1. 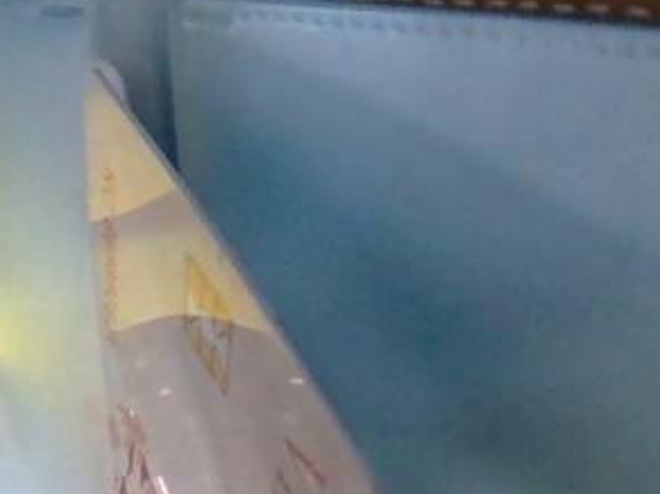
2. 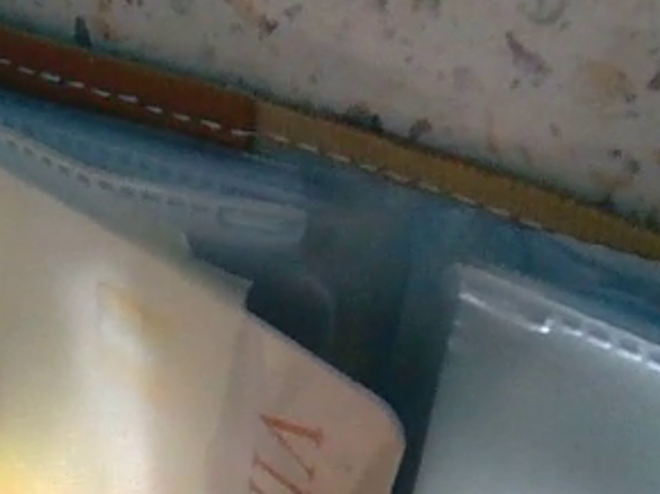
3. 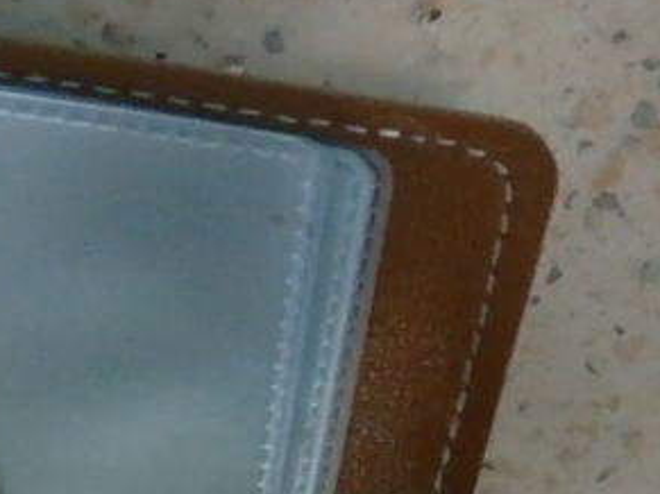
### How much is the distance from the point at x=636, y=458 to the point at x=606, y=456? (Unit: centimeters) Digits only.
0.4

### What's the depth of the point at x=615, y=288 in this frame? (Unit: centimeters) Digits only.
10.0

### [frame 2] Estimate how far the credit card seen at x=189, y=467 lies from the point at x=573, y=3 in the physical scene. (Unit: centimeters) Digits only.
5.2

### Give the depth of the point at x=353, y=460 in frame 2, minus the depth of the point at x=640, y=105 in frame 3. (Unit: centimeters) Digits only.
-2.5

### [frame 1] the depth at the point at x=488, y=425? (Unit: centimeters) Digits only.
8.8

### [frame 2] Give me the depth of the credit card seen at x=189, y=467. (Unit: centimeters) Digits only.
8.2

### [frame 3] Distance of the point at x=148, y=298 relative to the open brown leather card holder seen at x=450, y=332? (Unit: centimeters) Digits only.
2.8

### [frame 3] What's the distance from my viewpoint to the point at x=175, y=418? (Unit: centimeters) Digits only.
8.3

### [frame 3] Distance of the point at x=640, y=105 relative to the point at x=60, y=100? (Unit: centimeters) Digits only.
5.8

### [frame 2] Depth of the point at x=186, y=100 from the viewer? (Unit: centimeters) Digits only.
8.6

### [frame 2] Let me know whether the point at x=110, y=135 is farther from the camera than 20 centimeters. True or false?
False.

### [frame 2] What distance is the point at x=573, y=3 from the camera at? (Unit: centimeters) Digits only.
6.9

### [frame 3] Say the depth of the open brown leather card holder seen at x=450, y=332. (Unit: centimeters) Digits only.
8.3

